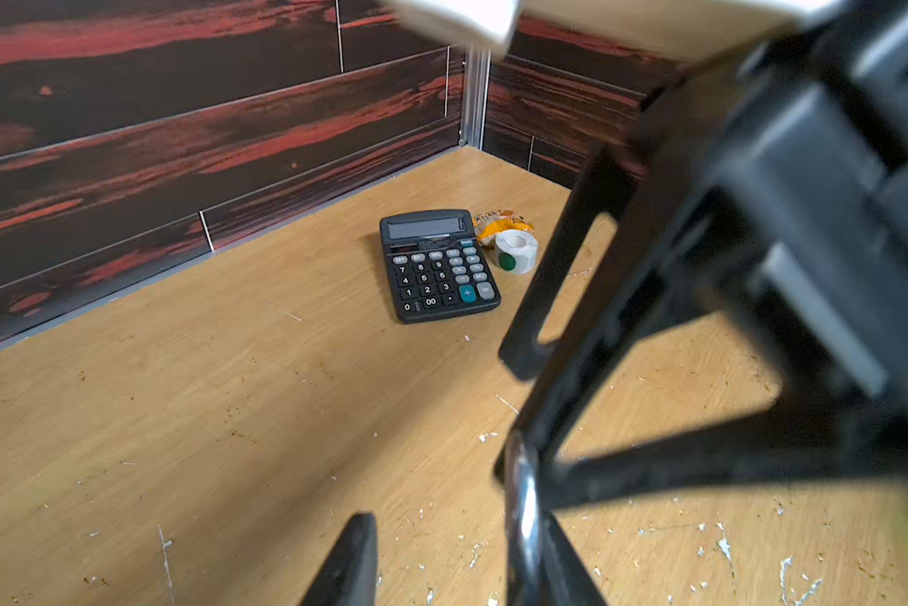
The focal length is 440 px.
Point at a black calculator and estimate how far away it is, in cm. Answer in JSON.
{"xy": [436, 265], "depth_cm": 51.9}
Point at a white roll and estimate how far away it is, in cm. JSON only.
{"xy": [515, 243], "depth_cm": 55.2}
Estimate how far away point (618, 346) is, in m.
0.083
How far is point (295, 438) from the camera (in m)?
0.374
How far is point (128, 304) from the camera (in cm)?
48.0
